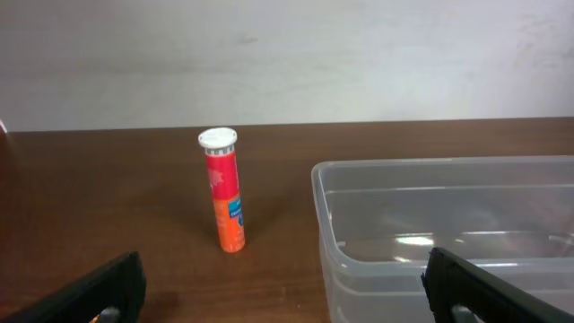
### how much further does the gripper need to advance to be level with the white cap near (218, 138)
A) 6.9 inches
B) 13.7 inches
A) 6.9 inches

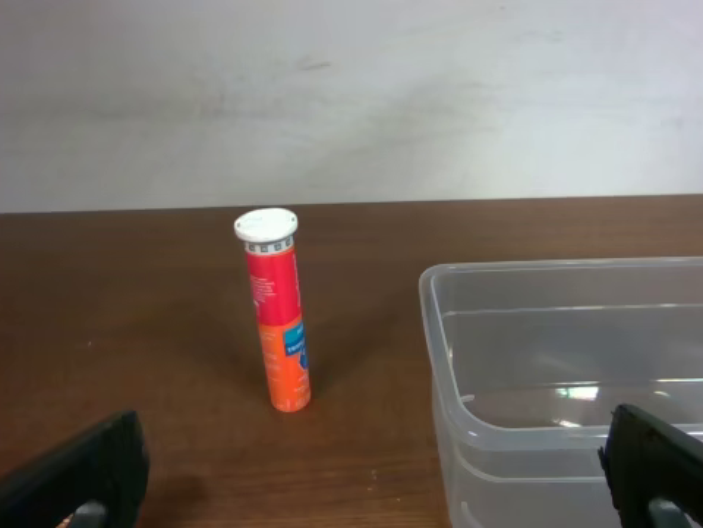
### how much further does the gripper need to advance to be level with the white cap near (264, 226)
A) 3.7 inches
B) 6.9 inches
B) 6.9 inches

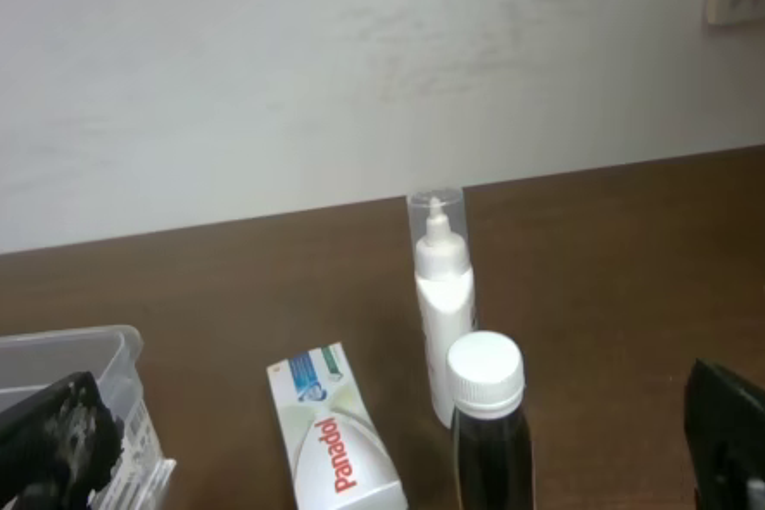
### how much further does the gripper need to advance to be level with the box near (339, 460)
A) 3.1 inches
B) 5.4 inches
B) 5.4 inches

